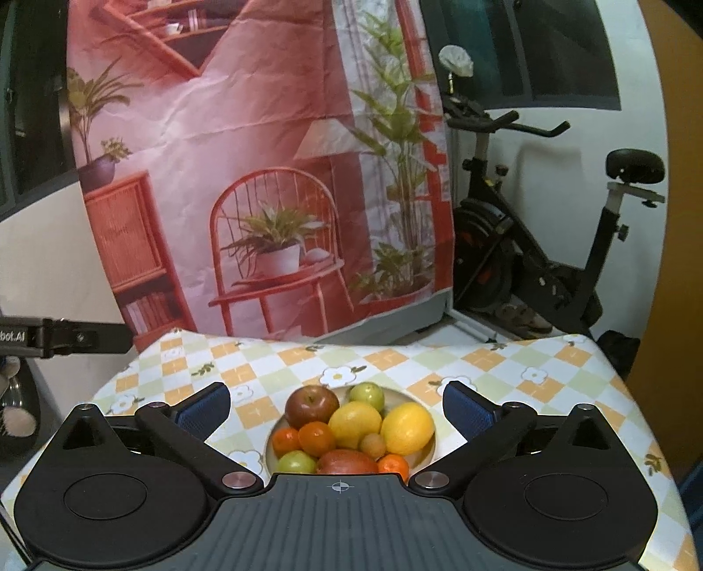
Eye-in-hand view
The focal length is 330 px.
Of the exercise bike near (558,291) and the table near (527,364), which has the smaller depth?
table

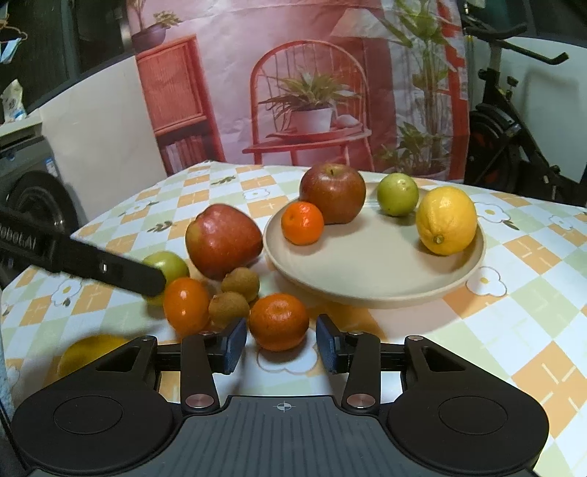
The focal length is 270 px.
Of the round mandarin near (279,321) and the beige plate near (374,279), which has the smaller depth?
round mandarin

